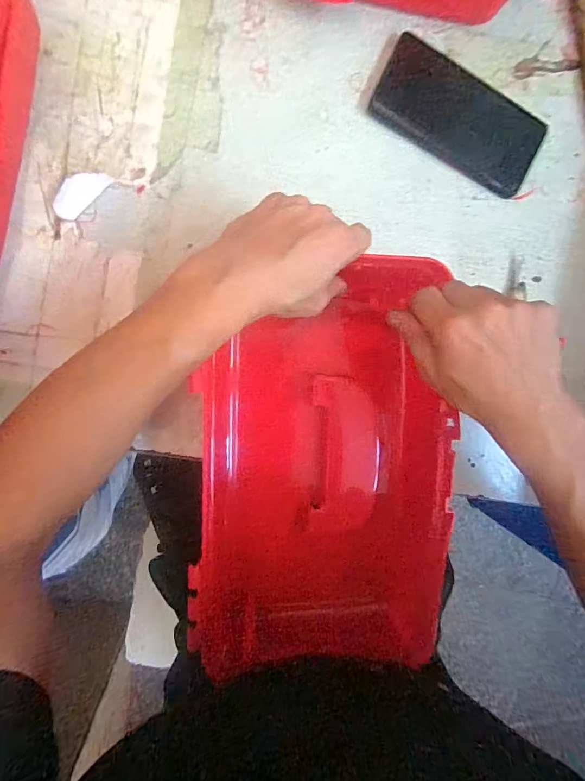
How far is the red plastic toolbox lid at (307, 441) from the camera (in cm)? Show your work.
Edge pixels: (372, 253), (367, 660)
True size parallel to the image plane: about 36.3 cm
Size in pixels = sqrt((372 - 367)^2 + (660 - 253)^2) = 407 px
Focal length: about 420 px
Distance = focal length * true size / size in pixels = 420 * 36.3 / 407 = 37.5 cm
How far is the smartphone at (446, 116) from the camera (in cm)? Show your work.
Edge pixels: (382, 70), (532, 163)
True size parallel to the image plane: about 16.6 cm
Size in pixels = sqrt((532 - 382)^2 + (163 - 70)^2) = 176 px
Distance = focal length * true size / size in pixels = 420 * 16.6 / 176 = 39.6 cm
